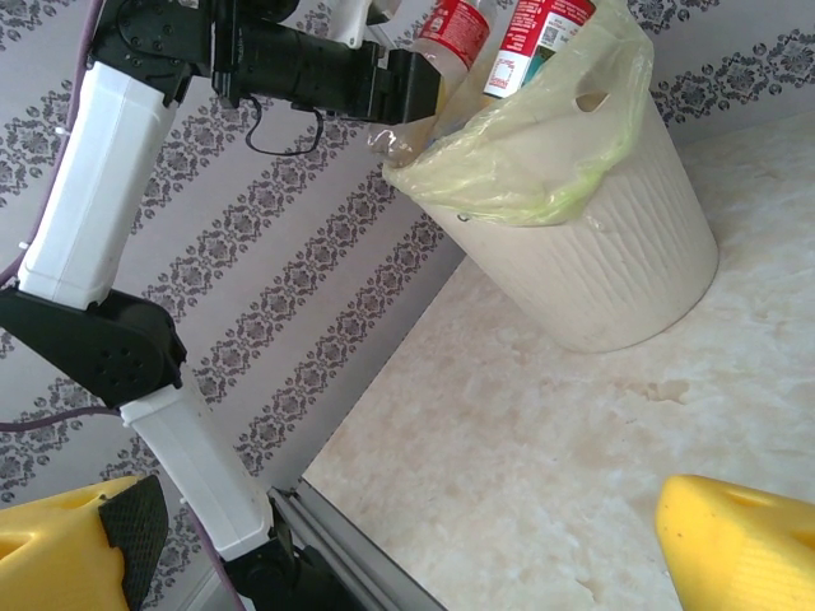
(1) Test item: indicate whether the round cream bag-lined bin located at 606,279 is located left or right of the gripper.
Solution: right
(2) Robot self-check: advance 0.5 m in gripper direction; still short of the round cream bag-lined bin located at 606,279? Yes or no?
Solution: no
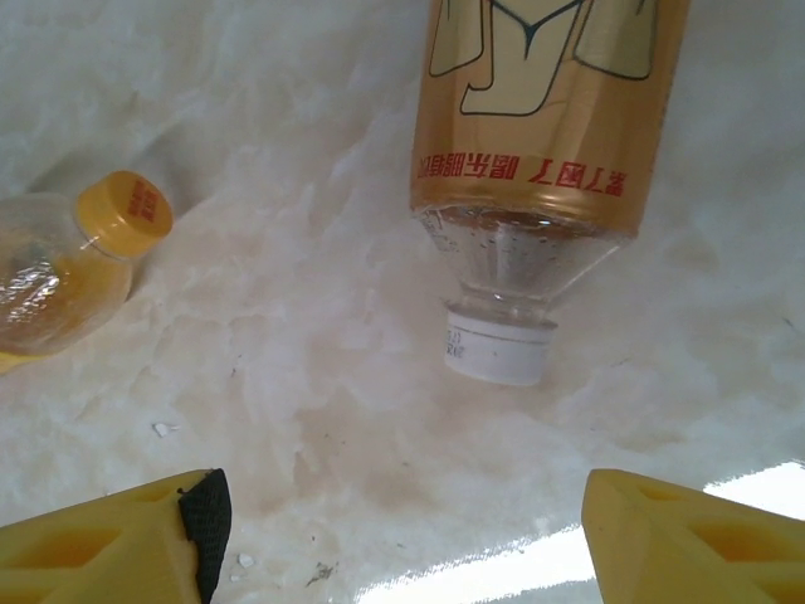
(3) Test item: indicate whether the orange juice bottle located at 544,100 is located left or right of the gripper.
Solution: right
(4) Robot self-check: advance 0.03 m in gripper direction; still short of the orange juice bottle located at 544,100? Yes or no?
Solution: yes
